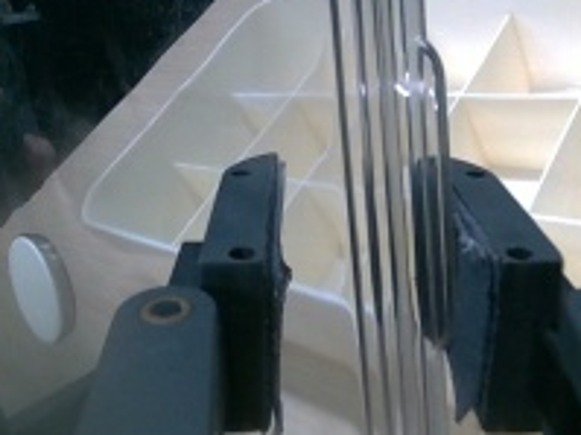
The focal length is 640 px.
What's the as-the-crow-flies distance from the spot at pixel 1,115 to the spot at pixel 235,255? Measure in m. Leave out the unit.
=> 0.199
Estimate the distance that separates the spot at pixel 529,252 and the spot at pixel 500,153. Measure in m. Leave out the unit.
=> 0.243
Which sits closer to the camera, the spot at pixel 164,16 or the spot at pixel 439,302, in this frame?
=> spot at pixel 439,302
Farther one, the spot at pixel 500,153 or the spot at pixel 235,255?
=> spot at pixel 500,153
How far away does the spot at pixel 1,115 sit from the point where this was shot? Measure in m. Leave out the unit.
=> 0.241
